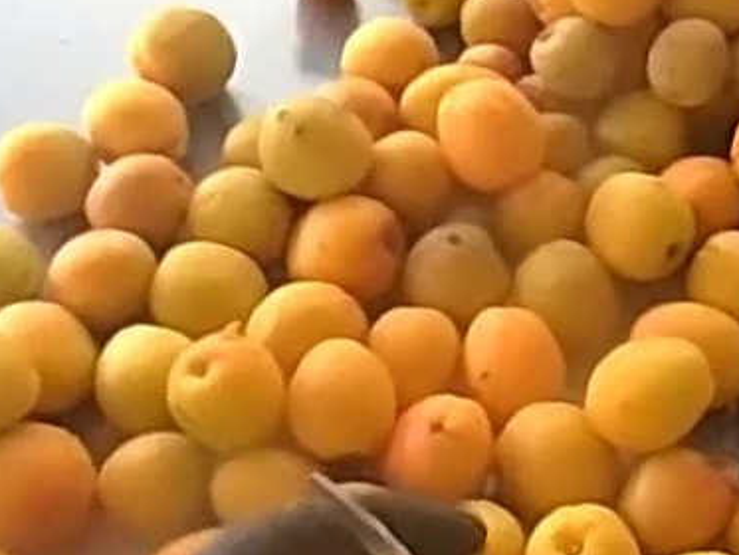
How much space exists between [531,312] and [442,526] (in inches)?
8.41

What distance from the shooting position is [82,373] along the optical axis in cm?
55.6

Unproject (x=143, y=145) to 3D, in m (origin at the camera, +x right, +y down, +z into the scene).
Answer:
(-0.096, -0.057, 0.622)

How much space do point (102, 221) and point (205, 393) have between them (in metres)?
0.122

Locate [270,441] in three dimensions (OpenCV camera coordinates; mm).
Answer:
(-35, 60, 520)

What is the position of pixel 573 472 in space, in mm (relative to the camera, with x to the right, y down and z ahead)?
(75, 72, 505)

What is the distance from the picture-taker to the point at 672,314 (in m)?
0.547

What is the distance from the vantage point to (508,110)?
22.80 inches

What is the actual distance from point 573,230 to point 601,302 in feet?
0.119

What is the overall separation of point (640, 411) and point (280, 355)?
0.139 m

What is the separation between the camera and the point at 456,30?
680 millimetres

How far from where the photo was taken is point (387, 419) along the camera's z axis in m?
0.524

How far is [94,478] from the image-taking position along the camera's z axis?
1.734ft

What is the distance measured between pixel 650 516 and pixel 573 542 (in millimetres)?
39

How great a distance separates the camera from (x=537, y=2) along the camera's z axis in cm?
65.1

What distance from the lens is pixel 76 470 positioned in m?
0.524

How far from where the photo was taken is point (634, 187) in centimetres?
56.1
